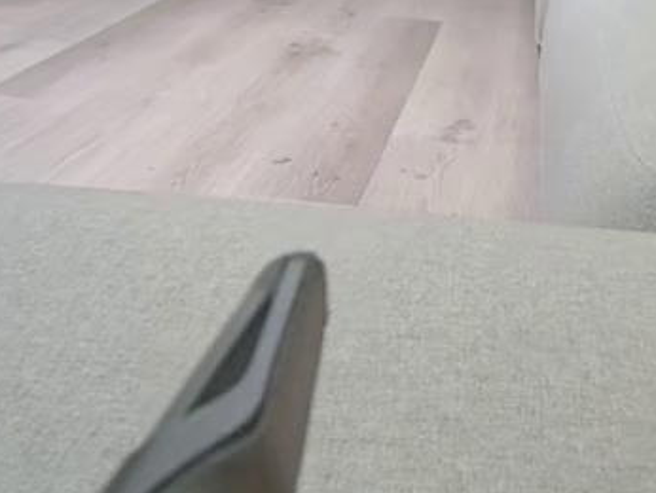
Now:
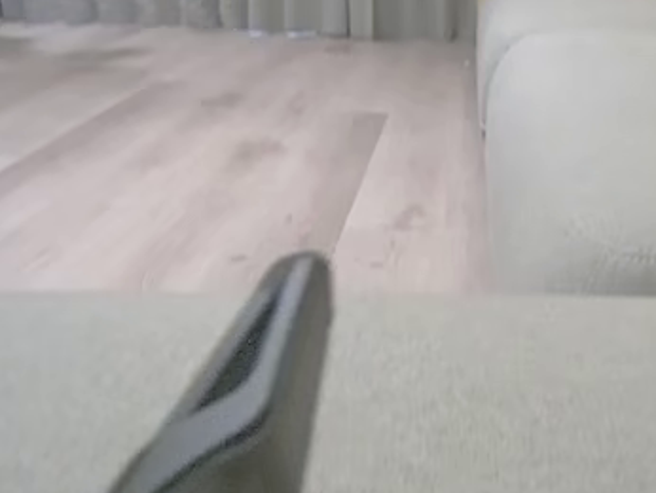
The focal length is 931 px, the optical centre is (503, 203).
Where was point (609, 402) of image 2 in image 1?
out of view
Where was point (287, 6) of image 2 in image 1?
out of view
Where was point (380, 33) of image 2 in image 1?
out of view
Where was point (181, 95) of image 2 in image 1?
out of view
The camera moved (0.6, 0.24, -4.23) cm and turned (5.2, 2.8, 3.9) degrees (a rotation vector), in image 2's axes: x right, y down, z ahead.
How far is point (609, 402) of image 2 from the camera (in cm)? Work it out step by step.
Match in image 1: out of view, so can't triangulate
Estimated depth ≈ 37.5 cm
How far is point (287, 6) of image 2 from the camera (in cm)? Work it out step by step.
Match in image 1: out of view, so can't triangulate
Estimated depth ≈ 371.1 cm
